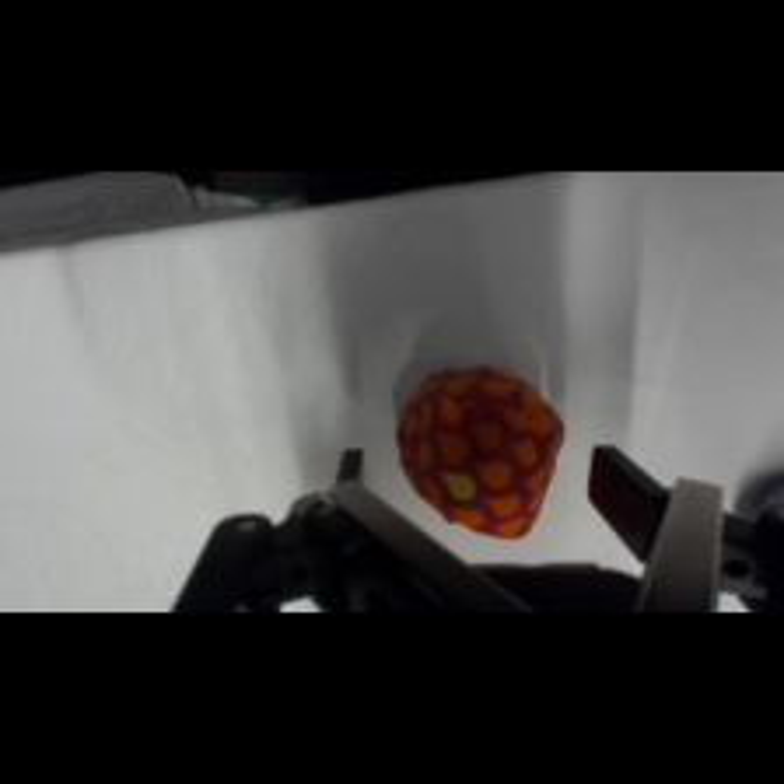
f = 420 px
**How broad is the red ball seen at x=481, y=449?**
about 2.4 inches

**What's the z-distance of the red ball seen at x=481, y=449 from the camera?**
about 5.7 inches

